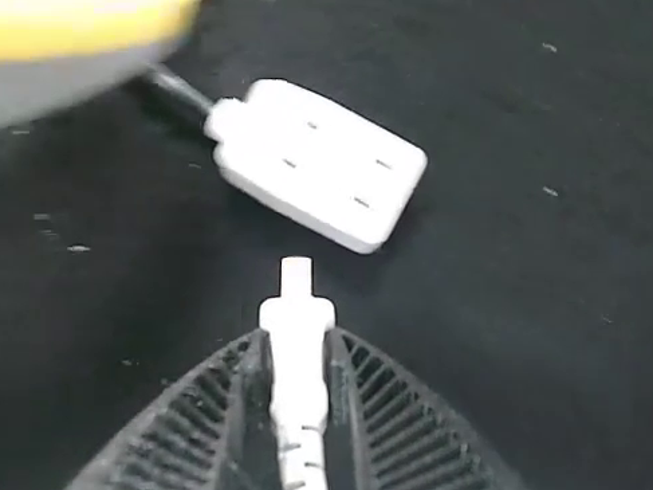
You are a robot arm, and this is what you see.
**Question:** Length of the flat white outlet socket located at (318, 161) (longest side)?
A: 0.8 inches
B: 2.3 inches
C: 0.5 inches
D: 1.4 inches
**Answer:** B

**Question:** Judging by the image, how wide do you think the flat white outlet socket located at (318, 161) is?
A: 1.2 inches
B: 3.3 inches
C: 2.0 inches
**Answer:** A

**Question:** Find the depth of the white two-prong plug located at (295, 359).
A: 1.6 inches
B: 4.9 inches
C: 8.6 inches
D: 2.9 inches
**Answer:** B

